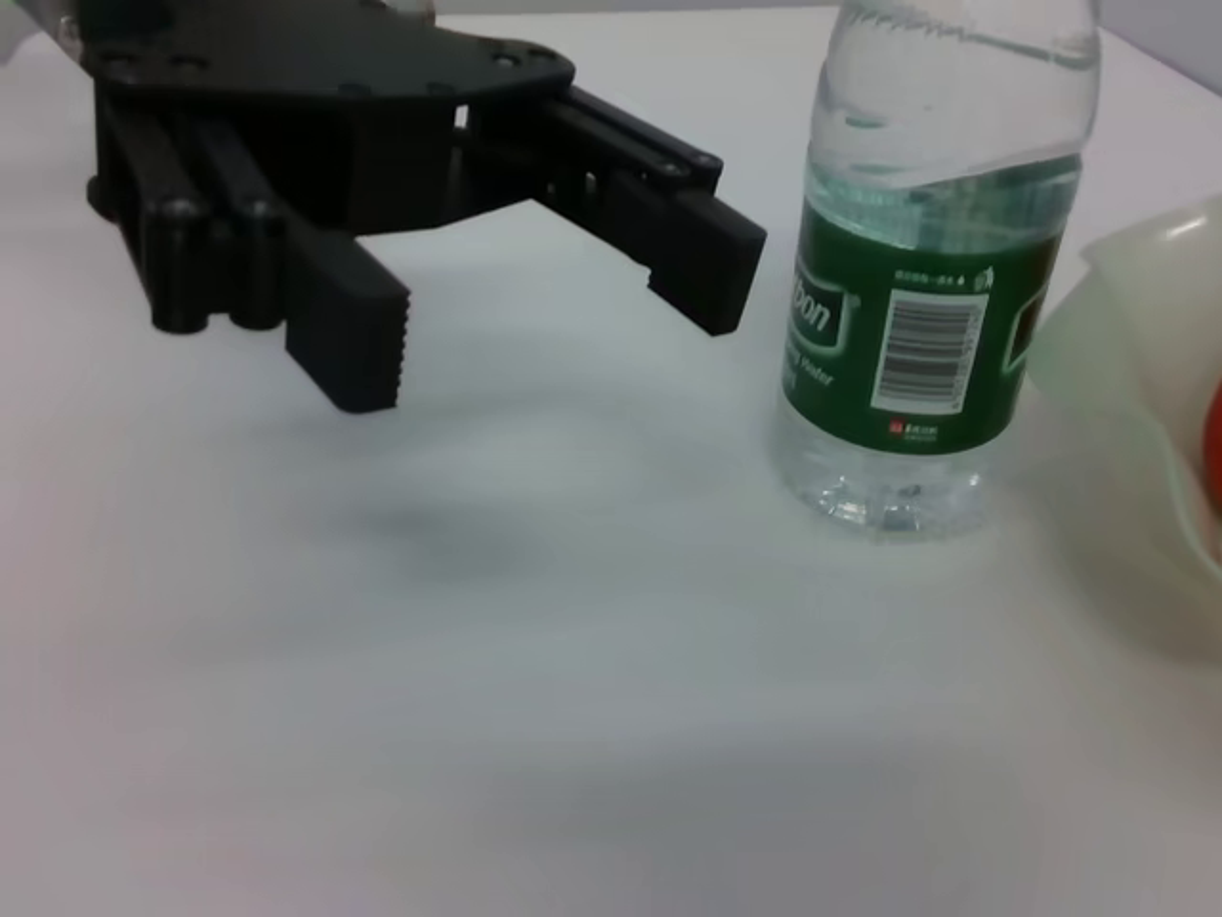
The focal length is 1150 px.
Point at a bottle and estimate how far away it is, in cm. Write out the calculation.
Position in the image: (927, 325)
Opposite edges: (800, 244), (1046, 276)
Size in the image = sqrt((1046 - 800)^2 + (276 - 244)^2) = 248 px
Physical size: about 5.5 cm
Distance = focal length * physical size / size in the image = 1150 * 5.5 / 248 = 25.5 cm
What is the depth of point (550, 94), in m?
0.22
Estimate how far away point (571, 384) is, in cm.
35.4
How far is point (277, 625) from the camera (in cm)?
26.8
